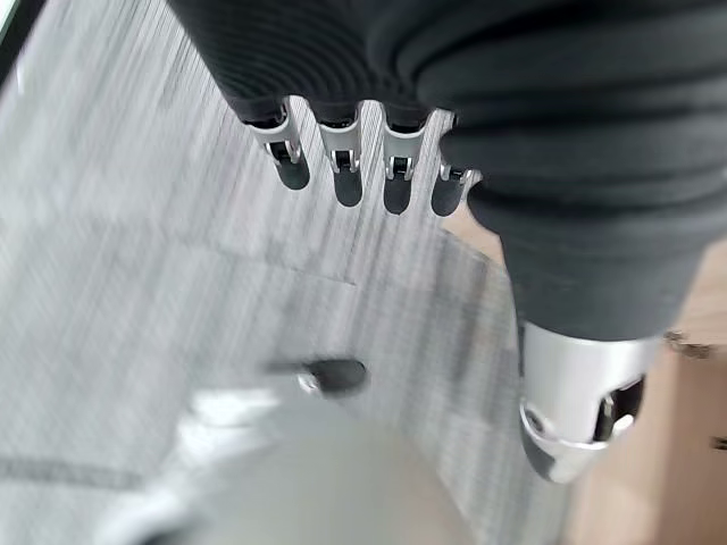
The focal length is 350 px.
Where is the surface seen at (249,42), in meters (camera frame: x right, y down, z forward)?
(-0.023, -0.047, 0.067)

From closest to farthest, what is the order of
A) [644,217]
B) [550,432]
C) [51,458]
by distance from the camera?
[644,217] → [550,432] → [51,458]

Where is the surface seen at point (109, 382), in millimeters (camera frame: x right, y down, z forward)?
(-402, 138, 549)

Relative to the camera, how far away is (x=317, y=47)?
65 millimetres

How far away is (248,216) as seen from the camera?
0.603 meters

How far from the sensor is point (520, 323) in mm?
69

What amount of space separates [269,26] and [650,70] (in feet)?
0.192

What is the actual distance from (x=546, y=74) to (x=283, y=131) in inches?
4.50

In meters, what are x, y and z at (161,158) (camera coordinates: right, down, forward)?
(-0.351, -0.224, 0.598)

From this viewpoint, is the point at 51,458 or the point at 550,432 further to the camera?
the point at 51,458

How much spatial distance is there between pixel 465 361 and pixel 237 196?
1.580 feet

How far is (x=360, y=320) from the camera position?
605 mm

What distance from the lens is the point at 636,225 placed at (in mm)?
46

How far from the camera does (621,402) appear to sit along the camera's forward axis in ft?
0.208

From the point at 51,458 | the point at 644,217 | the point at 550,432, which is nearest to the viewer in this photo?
the point at 644,217

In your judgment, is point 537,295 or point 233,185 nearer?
point 537,295

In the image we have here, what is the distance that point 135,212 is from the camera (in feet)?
1.911

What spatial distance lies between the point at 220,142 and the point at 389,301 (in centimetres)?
39.7

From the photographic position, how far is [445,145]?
0.213 feet

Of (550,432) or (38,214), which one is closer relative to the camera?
(550,432)

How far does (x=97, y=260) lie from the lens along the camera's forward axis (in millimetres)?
567

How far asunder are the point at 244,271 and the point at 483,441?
494mm

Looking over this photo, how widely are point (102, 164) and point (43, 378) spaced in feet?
1.144
